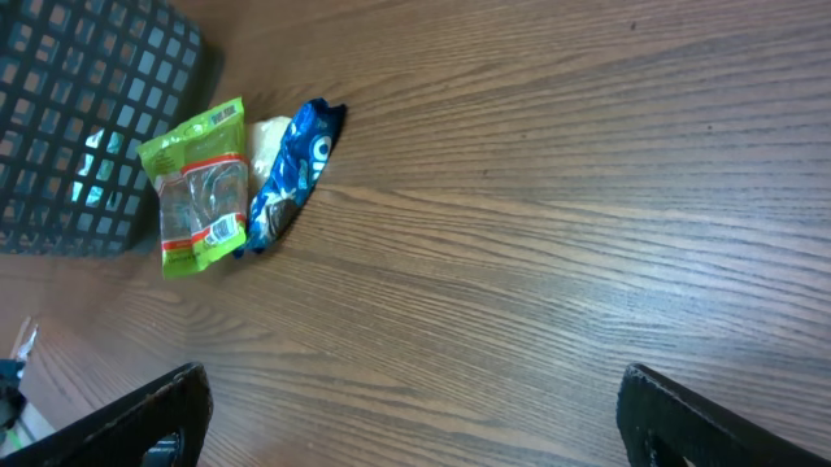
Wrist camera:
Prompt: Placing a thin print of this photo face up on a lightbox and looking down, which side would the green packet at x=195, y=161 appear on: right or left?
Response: Left

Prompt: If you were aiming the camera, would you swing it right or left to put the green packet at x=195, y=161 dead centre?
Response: Left

